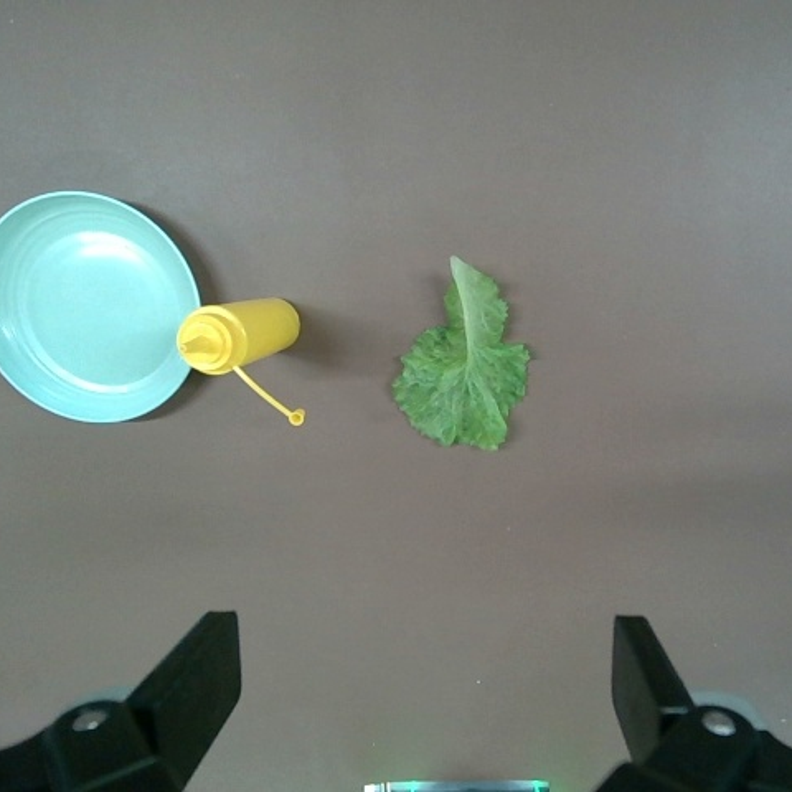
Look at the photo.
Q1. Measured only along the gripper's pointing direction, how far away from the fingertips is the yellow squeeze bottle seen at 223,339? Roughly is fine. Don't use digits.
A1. twenty-seven centimetres

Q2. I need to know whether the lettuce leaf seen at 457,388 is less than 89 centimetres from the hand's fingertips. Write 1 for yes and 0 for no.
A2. 1

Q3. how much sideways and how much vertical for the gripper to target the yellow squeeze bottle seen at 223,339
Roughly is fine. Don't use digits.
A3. left fifteen centimetres / up seven centimetres

